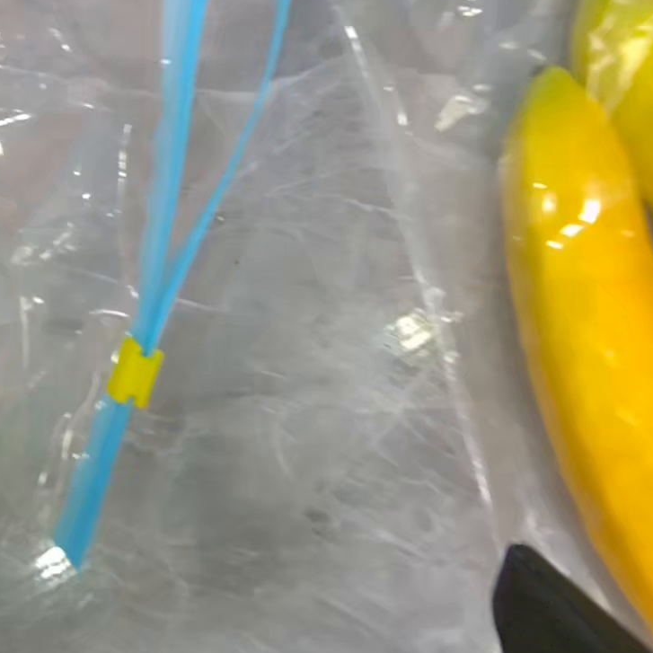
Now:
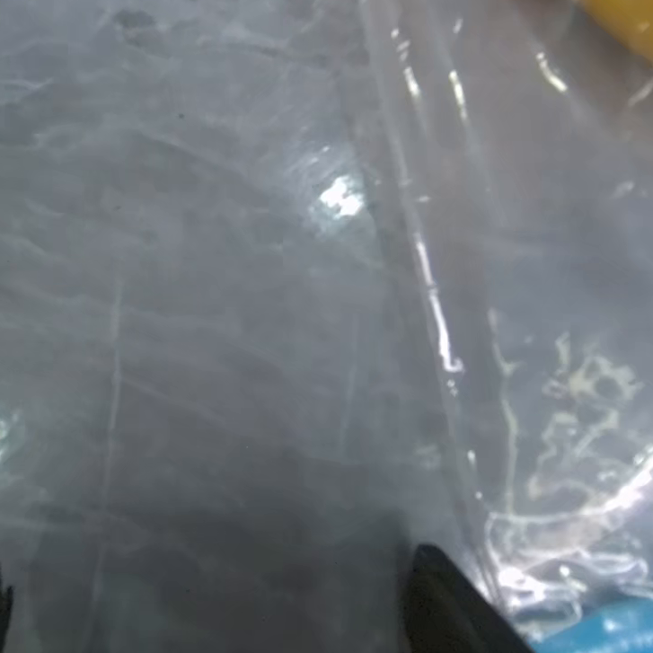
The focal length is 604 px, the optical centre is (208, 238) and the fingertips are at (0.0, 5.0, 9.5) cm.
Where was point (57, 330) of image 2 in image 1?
out of view
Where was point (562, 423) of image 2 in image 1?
out of view
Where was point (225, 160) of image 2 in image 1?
[378, 626]
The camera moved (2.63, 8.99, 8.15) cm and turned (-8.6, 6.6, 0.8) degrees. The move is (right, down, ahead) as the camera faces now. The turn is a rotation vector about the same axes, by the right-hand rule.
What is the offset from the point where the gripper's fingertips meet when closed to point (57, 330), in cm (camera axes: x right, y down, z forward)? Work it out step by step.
In image 1: out of view, so can't triangulate
Depth ≈ 11.0 cm
Right of the camera = (x - centre x) * depth / focal length = (57 - 208) * 11.0 / 604 = -2.8 cm
Down from the camera = (y - centre y) * depth / focal length = (330 - 238) * 11.0 / 604 = 1.7 cm
From the fingertips = (right, down, depth) - fingertips = (-2.8, 1.7, 11.0) - (0.0, 5.0, 9.5) = (-2.8, -3.3, 1.5) cm
Would the fingertips close on that exact spot? no
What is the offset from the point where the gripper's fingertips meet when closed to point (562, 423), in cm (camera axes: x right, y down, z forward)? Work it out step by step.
In image 1: out of view, so can't triangulate
Depth ≈ 9.8 cm
Right of the camera ≈ 5.8 cm
Down from the camera ≈ 2.8 cm
From the fingertips = (right, down, depth) - fingertips = (5.8, 2.8, 9.8) - (0.0, 5.0, 9.5) = (5.8, -2.2, 0.3) cm
Would the fingertips close on that exact spot? no
